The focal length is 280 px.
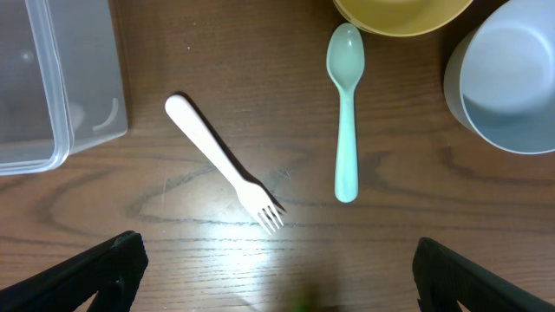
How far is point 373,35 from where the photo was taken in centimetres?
24.7

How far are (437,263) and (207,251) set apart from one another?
0.25 m

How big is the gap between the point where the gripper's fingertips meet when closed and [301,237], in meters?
0.20

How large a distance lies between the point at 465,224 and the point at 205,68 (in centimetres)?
29.5

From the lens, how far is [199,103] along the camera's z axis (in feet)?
0.86

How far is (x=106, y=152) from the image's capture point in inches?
10.78

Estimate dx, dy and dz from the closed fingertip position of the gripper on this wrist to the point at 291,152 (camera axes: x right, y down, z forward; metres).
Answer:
(0.016, -0.037, 0.175)

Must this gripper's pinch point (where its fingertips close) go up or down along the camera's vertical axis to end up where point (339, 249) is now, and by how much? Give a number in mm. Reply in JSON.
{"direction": "down", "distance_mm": 62}

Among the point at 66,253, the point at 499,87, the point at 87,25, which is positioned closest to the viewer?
the point at 87,25

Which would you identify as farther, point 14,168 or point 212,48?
point 212,48

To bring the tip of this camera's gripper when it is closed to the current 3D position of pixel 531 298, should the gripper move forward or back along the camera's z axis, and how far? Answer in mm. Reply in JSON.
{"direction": "back", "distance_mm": 36}

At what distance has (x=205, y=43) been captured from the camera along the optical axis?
253 millimetres

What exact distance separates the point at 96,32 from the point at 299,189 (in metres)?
0.22

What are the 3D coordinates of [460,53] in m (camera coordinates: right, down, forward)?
(0.145, -0.079, 0.218)

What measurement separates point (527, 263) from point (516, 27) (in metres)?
0.23

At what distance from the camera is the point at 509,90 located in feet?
0.82

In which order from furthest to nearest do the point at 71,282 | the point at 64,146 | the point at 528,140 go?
the point at 528,140
the point at 64,146
the point at 71,282

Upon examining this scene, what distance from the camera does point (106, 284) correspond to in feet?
0.25

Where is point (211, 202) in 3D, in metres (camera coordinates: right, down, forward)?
(-0.064, 0.048, 0.282)

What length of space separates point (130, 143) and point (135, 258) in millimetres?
209

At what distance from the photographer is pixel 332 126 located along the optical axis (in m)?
0.26

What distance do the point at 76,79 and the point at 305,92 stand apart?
0.18 metres

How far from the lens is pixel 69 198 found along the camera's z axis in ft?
0.93

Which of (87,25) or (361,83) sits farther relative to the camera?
(361,83)

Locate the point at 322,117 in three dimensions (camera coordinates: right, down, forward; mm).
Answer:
(44, -35, 263)

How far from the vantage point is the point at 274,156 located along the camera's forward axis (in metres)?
0.27

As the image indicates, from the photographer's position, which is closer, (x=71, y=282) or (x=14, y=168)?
(x=71, y=282)
